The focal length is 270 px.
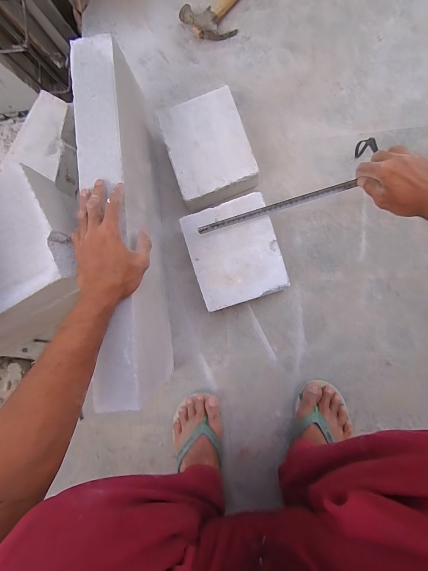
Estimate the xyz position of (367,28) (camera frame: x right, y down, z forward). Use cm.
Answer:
(32.1, -53.5, 55.5)

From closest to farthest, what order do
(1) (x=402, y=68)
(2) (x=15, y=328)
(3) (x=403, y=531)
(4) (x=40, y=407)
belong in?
(3) (x=403, y=531) < (4) (x=40, y=407) < (2) (x=15, y=328) < (1) (x=402, y=68)

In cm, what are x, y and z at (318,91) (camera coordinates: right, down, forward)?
(22.1, -41.1, 56.3)

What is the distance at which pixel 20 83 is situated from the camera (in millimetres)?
667

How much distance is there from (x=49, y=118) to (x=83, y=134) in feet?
0.741

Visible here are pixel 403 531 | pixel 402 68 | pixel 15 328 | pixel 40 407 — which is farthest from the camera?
pixel 402 68

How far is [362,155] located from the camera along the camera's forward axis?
548mm

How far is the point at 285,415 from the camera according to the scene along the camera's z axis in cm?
55.0

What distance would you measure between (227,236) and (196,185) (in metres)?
0.119

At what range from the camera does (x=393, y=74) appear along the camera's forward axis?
0.546m

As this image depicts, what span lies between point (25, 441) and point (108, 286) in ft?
0.617

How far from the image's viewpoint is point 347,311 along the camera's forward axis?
1.798 feet

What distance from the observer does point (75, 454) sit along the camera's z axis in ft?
1.913

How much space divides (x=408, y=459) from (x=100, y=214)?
0.447 metres

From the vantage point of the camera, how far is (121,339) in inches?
15.38

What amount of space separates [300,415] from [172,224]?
0.485 meters

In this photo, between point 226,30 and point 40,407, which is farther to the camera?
point 226,30

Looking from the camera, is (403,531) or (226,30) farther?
(226,30)

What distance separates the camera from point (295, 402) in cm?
54.6

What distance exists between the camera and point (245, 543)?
35.4 centimetres

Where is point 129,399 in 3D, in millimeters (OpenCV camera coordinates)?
(-125, 169, 392)

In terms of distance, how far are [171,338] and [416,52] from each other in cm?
77.8

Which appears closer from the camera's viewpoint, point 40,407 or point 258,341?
point 40,407
